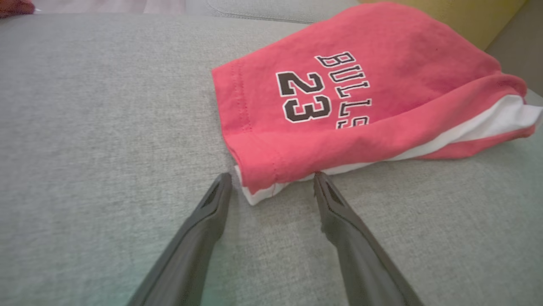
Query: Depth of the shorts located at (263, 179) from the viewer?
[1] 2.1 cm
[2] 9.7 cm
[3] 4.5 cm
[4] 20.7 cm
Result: 2
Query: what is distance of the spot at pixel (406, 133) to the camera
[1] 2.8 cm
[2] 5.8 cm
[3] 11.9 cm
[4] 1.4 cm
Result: 3
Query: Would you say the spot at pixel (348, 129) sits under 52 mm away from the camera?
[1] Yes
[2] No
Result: 2
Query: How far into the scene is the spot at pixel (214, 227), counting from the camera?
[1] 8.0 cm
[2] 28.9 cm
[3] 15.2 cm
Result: 1
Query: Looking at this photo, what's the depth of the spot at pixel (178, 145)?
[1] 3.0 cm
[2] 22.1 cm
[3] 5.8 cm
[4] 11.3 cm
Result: 4
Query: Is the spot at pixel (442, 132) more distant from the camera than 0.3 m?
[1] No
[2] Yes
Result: 1
